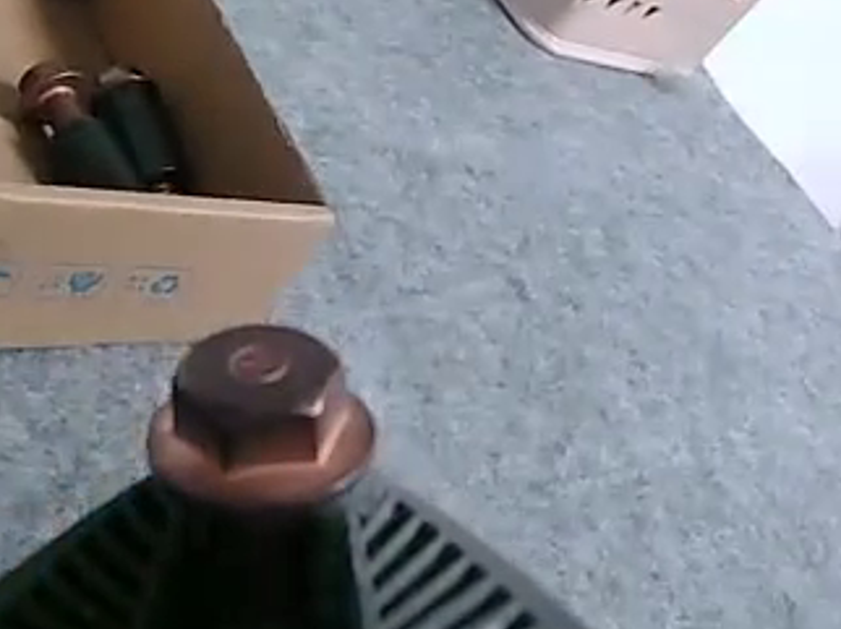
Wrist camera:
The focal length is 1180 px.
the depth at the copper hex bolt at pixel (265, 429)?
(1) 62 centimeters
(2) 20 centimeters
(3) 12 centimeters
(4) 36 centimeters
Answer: 3
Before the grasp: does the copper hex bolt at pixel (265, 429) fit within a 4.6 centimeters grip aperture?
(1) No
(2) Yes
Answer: 2
